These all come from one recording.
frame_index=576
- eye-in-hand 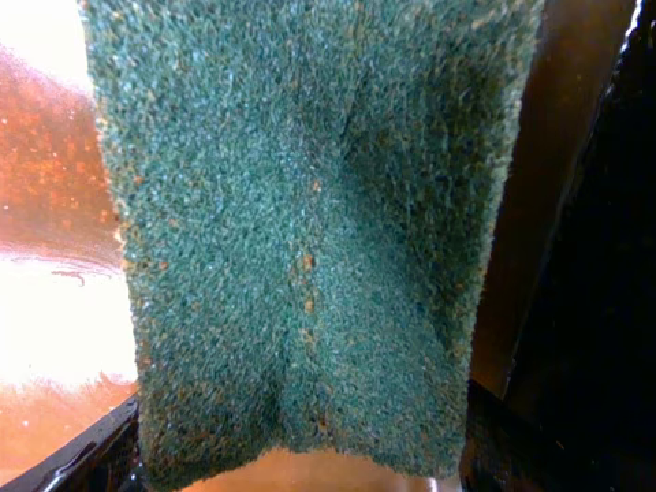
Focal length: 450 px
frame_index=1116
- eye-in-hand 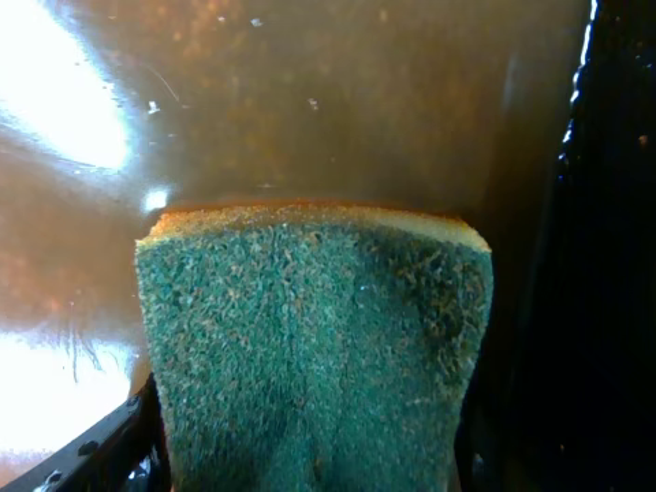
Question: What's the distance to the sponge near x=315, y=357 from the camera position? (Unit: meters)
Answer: Approximately 0.083 m

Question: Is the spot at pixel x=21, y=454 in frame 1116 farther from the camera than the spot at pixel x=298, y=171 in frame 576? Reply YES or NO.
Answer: YES

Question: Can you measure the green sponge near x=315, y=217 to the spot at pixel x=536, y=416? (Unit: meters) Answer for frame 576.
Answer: Approximately 0.065 m

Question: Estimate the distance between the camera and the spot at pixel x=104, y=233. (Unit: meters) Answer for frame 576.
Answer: Approximately 0.083 m

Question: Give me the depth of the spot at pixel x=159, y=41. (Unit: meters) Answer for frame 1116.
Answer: Approximately 0.079 m

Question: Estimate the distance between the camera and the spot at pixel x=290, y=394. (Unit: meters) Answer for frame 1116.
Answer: Approximately 0.085 m

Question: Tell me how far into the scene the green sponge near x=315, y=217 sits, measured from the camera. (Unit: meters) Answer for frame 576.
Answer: Approximately 0.076 m

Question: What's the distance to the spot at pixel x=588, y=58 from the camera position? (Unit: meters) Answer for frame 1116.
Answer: Approximately 0.083 m

